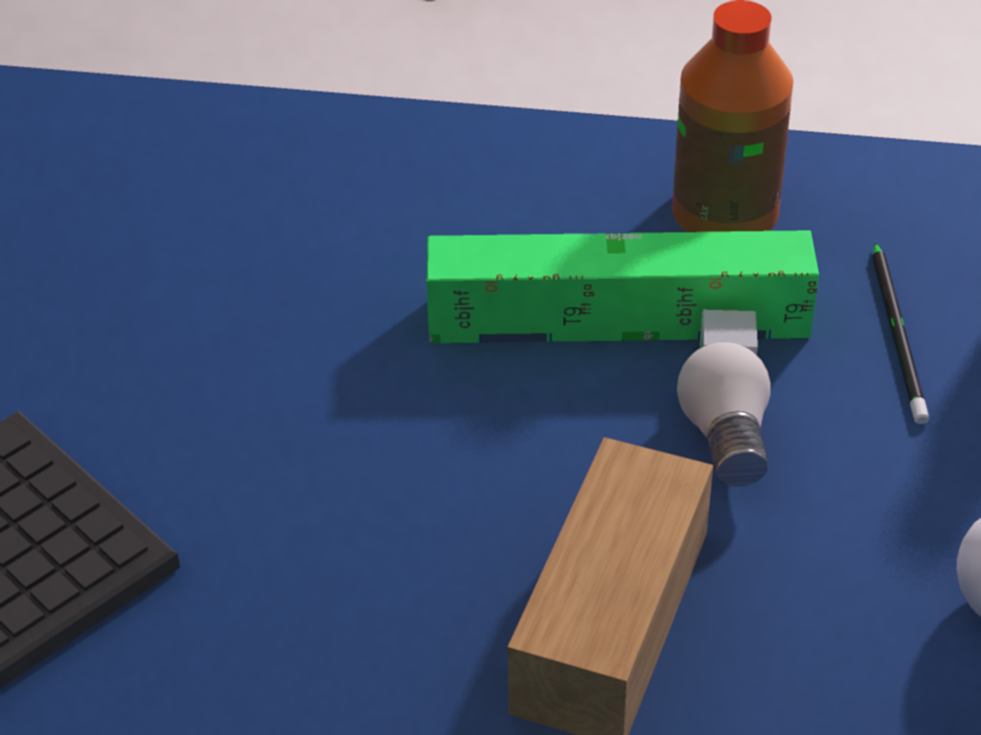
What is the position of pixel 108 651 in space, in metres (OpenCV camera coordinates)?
(-0.171, 0.128, 0.890)

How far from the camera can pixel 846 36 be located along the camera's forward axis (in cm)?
228.9

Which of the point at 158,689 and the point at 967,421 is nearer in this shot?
the point at 158,689

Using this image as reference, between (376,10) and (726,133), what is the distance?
4.489 feet

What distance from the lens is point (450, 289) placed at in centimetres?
100.4

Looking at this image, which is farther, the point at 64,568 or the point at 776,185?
the point at 776,185

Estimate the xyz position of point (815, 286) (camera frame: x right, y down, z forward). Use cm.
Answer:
(16.5, -4.1, 100.4)

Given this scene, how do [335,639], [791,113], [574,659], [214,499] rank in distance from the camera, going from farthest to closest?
1. [791,113]
2. [214,499]
3. [335,639]
4. [574,659]

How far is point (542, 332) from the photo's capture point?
3.364ft

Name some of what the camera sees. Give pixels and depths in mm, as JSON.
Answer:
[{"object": "box", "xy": [617, 285], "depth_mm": 1003}, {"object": "block", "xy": [609, 591], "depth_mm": 849}]

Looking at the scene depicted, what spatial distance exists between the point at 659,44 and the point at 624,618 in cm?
152.9

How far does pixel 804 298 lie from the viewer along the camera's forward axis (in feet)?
3.31

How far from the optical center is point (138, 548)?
2.987 feet

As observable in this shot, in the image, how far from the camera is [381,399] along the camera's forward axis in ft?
3.29

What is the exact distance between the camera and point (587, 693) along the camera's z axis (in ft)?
2.72

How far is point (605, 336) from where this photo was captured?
1.03 m

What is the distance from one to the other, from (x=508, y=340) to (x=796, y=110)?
4.055 feet
